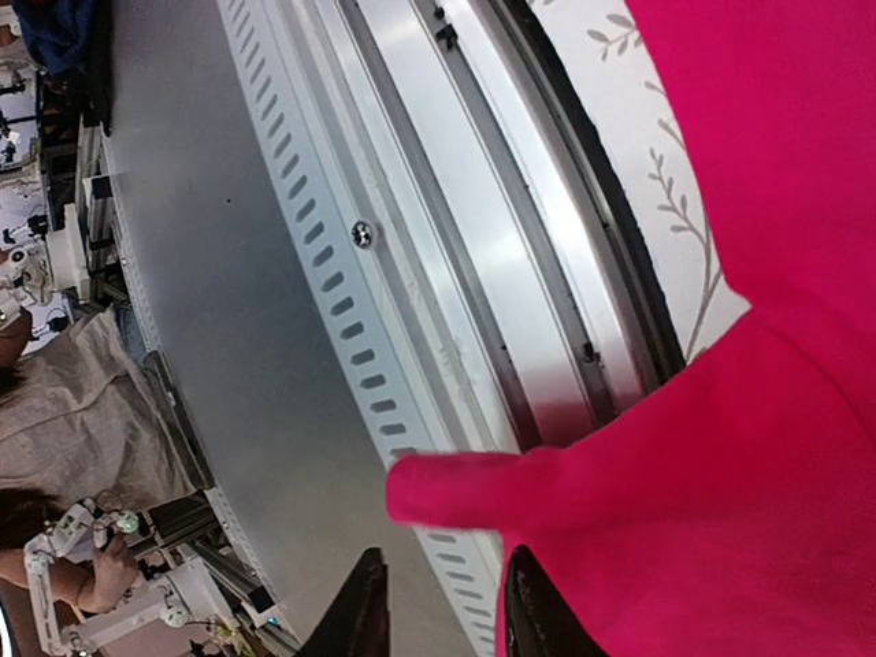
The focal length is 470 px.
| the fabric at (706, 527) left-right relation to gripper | right |
